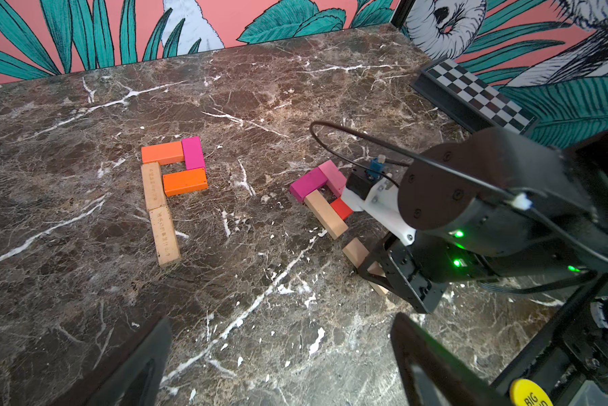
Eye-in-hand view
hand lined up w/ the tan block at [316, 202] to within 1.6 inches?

No.

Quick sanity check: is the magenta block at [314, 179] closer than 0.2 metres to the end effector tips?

No.

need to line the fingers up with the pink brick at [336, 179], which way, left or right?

Right.

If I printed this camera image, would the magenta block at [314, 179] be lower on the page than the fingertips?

No.

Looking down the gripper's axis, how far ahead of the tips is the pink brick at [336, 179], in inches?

11.4 inches.

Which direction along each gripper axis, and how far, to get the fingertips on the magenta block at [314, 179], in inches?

2.3 inches to the right; 2.2 inches down; 11.1 inches forward.

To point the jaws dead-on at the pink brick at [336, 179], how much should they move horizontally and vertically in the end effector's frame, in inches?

3.8 inches to the right; 2.3 inches down.

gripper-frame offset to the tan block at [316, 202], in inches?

2.3 inches to the right; 3.1 inches down; 9.9 inches forward.

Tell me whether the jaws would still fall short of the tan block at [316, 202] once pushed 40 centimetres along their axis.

No.

